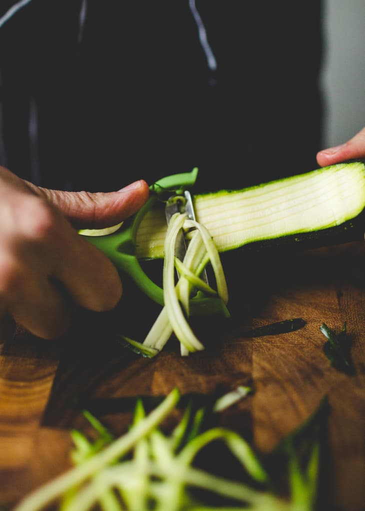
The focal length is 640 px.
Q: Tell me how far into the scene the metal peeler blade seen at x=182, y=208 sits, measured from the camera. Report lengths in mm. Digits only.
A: 342
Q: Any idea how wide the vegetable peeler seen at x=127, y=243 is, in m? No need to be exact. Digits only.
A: 0.06
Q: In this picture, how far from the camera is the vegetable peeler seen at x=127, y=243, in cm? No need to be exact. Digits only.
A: 32
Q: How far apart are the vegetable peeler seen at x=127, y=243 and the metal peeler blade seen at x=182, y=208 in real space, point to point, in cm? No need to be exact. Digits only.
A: 4
